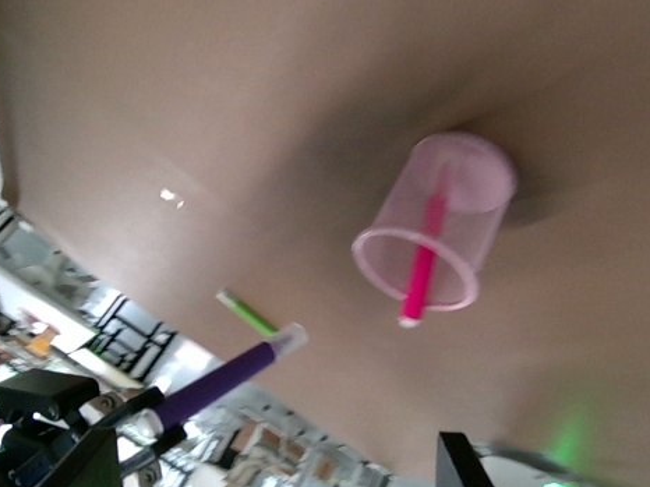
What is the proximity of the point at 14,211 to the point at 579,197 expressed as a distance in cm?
117.2

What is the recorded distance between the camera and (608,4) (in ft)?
0.891

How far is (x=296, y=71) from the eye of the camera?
1.366 feet

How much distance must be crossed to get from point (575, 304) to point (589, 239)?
9.4 cm

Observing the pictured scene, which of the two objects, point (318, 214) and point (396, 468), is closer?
point (318, 214)

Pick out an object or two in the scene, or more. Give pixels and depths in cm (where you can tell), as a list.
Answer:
- holder (463, 183): 37.6 cm
- magenta pen (421, 260): 37.3 cm
- purple pen (219, 378)

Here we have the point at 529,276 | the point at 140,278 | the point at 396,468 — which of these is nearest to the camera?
the point at 529,276

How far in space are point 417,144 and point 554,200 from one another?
107mm

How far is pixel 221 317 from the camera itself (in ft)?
3.431

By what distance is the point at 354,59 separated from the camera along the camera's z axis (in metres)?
0.379

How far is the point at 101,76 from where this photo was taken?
55.8 cm

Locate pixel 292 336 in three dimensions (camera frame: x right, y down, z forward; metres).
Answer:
(-0.035, 0.098, 0.566)

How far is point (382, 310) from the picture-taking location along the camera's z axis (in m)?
0.676

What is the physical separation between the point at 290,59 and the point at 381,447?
1070 millimetres

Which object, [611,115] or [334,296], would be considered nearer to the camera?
[611,115]

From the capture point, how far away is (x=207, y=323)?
3.710ft

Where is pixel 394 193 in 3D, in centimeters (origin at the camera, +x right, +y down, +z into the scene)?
(4.9, -3.6, 38.4)

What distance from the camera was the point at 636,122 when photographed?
0.314 m
